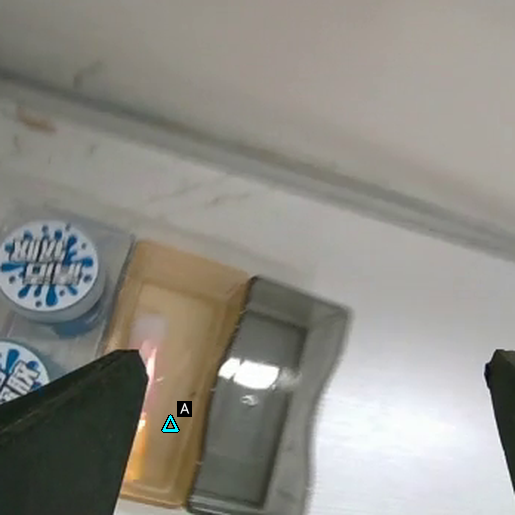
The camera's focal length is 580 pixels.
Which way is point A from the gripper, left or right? left
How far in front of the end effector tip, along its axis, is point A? about 113 mm
